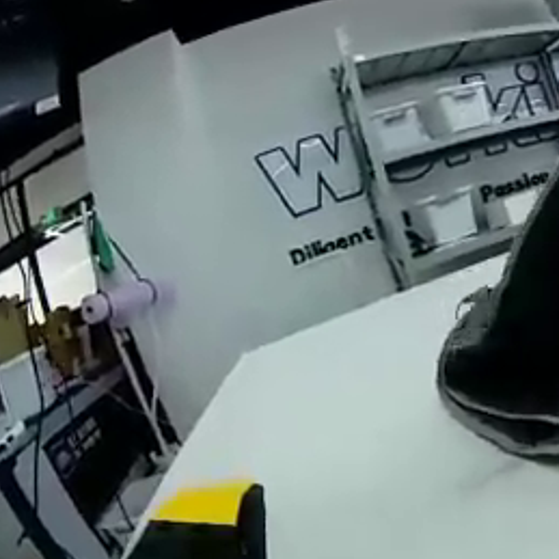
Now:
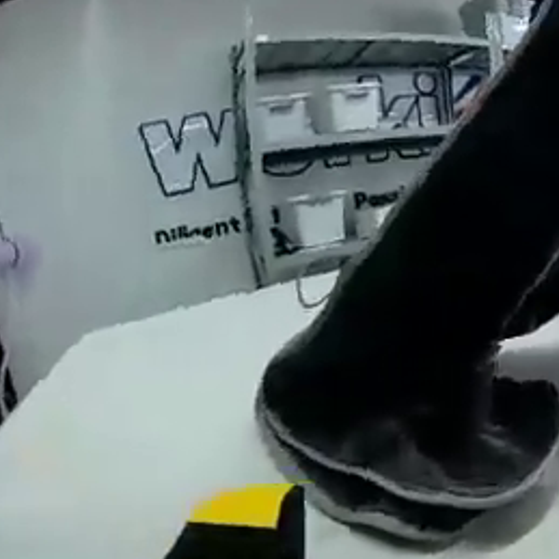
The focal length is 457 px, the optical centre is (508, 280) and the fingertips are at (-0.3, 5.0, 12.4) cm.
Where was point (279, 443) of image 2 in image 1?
[463, 409]
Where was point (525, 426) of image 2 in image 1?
out of view
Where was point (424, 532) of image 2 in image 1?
out of view
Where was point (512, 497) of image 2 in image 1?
out of view
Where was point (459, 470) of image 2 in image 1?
out of view
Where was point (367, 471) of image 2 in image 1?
[543, 415]
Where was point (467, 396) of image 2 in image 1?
out of view
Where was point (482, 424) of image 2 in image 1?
out of view
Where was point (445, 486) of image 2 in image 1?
out of view
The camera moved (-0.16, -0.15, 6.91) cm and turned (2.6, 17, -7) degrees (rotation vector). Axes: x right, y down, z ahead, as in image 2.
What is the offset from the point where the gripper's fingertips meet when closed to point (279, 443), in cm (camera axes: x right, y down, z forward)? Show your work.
Same point in image 1: (463, 409)
Lens distortion: too large to triangulate
Depth by eye ≈ 27.1 cm
Right of the camera ≈ -15.7 cm
Down from the camera ≈ 11.2 cm
Offset = (right, down, depth) - fingertips = (-15.7, 11.2, 27.1) - (-0.3, 5.0, 12.4) = (-15.4, 6.2, 14.7) cm
Between the fingers? no
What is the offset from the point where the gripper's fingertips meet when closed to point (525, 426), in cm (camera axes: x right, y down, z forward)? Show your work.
Same point in image 1: out of view, so can't triangulate
Depth by eye ≈ 25.7 cm
Right of the camera ≈ 1.0 cm
Down from the camera ≈ 8.5 cm
Offset = (right, down, depth) - fingertips = (1.0, 8.5, 25.7) - (-0.3, 5.0, 12.4) = (1.3, 3.5, 13.3) cm
Between the fingers? no
